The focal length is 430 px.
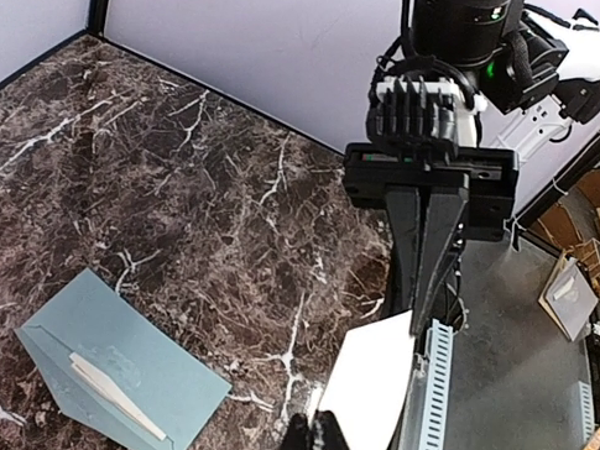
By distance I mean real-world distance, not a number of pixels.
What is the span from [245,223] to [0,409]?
401 millimetres

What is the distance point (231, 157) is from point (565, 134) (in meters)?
0.508

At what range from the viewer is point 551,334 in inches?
27.76

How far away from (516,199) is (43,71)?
37.58 inches

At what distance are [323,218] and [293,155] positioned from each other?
0.137 metres

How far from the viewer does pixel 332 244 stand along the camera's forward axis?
0.639m

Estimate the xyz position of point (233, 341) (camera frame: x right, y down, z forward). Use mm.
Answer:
(-78, 138, 484)

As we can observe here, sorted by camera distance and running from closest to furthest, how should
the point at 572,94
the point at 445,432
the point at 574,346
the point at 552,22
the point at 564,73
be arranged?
1. the point at 552,22
2. the point at 564,73
3. the point at 572,94
4. the point at 445,432
5. the point at 574,346

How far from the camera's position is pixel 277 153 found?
0.716 m

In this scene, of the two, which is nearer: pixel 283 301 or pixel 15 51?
pixel 283 301

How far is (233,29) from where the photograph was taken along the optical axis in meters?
0.727

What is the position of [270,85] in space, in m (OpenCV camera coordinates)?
(-0.058, -0.269, 0.792)

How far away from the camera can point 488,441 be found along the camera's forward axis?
0.516m

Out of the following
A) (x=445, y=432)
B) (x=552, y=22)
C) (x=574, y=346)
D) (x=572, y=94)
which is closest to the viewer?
(x=552, y=22)

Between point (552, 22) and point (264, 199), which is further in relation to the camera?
point (264, 199)

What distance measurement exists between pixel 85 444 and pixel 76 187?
33.1 cm

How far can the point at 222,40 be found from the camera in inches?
29.46

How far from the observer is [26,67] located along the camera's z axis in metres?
0.608

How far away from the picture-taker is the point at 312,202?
67.6cm

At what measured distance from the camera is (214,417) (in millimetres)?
421

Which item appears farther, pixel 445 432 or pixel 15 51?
pixel 15 51

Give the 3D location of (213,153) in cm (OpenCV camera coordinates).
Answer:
(-13.7, -11.2, 65.6)

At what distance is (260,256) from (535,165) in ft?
1.878
